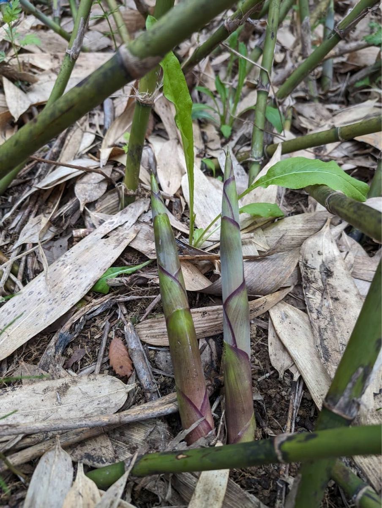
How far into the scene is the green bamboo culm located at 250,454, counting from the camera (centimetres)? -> 33.7
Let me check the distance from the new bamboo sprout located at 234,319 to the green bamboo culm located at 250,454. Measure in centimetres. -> 11.4
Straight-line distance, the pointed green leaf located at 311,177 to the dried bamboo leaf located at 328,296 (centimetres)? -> 11.3
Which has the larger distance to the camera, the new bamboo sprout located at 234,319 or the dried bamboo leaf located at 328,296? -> dried bamboo leaf
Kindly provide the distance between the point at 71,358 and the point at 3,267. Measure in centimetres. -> 12.4
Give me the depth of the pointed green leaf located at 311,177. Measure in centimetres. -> 49.6
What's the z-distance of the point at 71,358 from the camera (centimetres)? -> 48.8
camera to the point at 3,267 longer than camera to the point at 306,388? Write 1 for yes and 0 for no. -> 1
